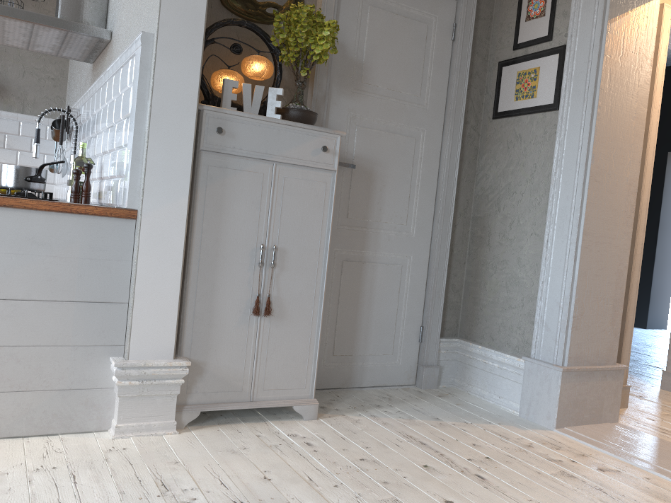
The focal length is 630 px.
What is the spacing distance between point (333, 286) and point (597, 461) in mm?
1477

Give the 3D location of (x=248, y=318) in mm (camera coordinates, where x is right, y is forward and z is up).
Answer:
(-363, 2644, -282)

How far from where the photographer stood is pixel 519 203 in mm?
3354

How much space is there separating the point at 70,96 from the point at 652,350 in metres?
5.67

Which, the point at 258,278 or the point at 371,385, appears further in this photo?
the point at 371,385

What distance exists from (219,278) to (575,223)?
171 centimetres

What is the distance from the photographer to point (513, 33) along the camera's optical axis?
3491 mm

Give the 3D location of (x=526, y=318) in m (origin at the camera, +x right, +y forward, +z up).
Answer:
(1.00, 3.25, -0.35)

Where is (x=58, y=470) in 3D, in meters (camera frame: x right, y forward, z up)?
(-0.89, 2.04, -0.70)

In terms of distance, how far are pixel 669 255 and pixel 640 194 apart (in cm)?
501

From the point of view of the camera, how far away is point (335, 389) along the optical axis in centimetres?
333

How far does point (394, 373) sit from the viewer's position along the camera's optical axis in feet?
11.5

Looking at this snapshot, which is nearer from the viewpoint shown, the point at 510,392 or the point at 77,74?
the point at 510,392

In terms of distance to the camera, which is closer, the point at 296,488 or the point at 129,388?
the point at 296,488

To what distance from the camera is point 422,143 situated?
11.4ft

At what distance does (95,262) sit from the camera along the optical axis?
7.71 feet

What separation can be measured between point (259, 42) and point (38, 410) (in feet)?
6.10

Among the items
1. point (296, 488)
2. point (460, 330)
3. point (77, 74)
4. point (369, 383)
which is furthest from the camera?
point (77, 74)

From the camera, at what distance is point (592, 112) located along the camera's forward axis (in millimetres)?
2966

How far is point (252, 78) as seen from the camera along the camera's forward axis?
2861mm

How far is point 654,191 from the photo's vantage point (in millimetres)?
7750

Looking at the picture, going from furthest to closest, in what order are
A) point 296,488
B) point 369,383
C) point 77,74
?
point 77,74
point 369,383
point 296,488

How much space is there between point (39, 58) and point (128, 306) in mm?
3707
